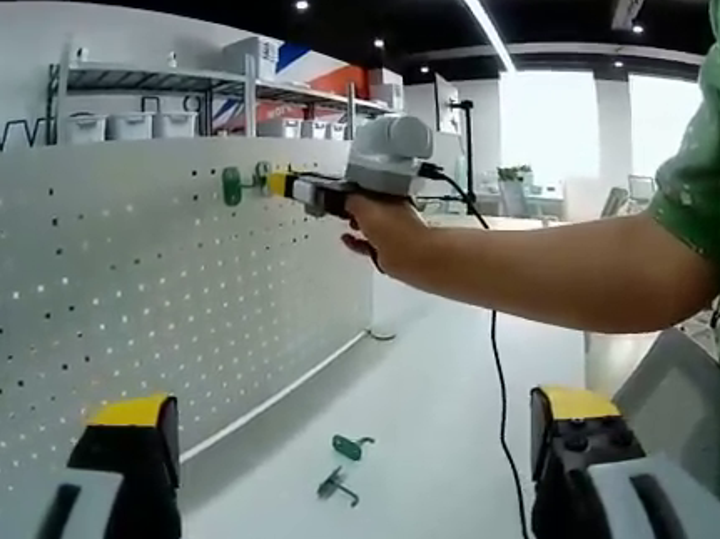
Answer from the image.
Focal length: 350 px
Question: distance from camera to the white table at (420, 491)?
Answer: approx. 33.0 centimeters

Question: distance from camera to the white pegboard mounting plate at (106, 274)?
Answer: approx. 26.2 centimeters

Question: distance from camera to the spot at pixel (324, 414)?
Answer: approx. 46.6 centimeters

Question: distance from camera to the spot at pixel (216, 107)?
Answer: approx. 280.1 centimeters

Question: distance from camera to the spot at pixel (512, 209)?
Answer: approx. 305.9 centimeters

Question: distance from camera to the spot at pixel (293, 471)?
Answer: approx. 36.2 centimeters

